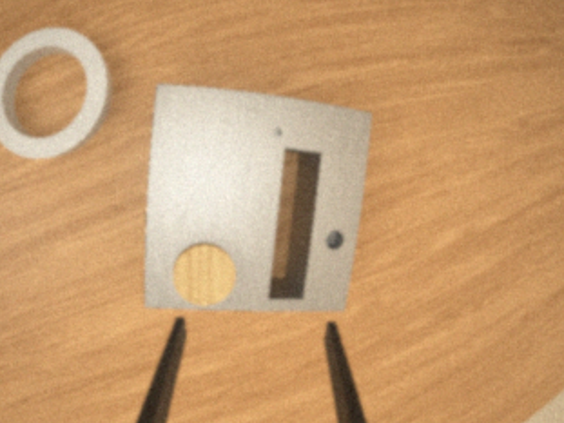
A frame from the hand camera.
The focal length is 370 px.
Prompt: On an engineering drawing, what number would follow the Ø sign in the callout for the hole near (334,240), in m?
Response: 0.015 m

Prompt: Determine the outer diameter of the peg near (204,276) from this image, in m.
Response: 0.045 m

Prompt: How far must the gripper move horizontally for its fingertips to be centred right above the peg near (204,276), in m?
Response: 0.025 m

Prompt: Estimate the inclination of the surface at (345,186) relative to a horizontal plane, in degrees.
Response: 0°

